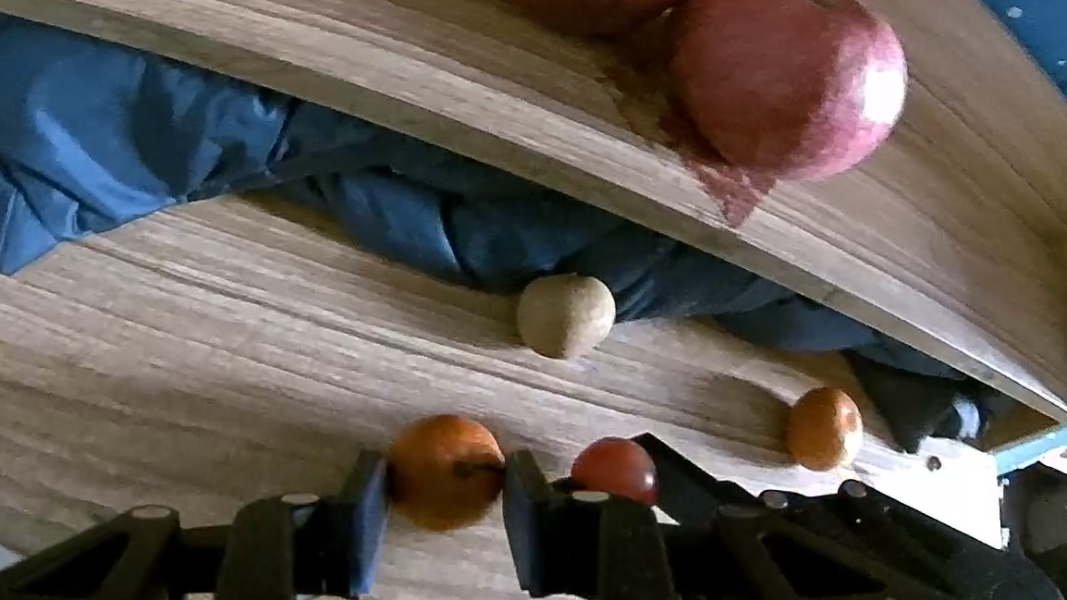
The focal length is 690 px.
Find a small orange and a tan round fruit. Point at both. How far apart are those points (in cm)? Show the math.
Small orange: at (447, 470), depth ≈ 15.0 cm
Tan round fruit: at (563, 313), depth ≈ 20.1 cm
Gap in the image plane ≈ 4.8 cm
Depth gap = 20.1 - 15.0 = 5.1 cm
Total distance = √(gap in the image plane² + depth gap²) = √(4.8² + 5.1²) = 7.0 cm
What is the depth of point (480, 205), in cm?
19.8
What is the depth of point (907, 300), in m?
0.199
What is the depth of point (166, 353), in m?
0.176
